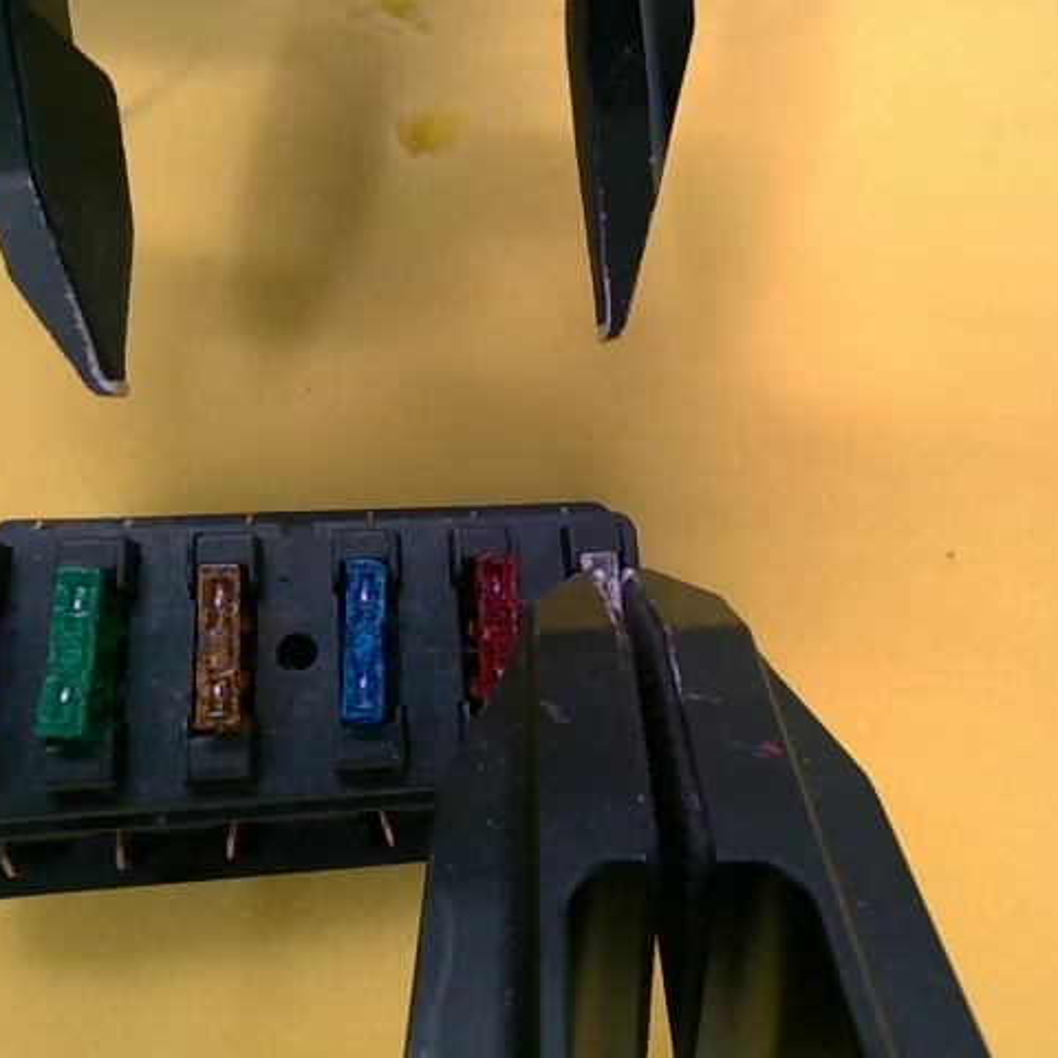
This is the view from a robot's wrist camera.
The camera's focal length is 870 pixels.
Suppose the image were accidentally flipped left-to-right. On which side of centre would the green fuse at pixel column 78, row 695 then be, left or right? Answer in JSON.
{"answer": "right"}
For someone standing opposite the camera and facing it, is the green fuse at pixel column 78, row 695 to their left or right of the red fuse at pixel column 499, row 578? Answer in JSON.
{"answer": "right"}
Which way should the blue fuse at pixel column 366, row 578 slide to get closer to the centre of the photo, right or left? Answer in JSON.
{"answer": "right"}
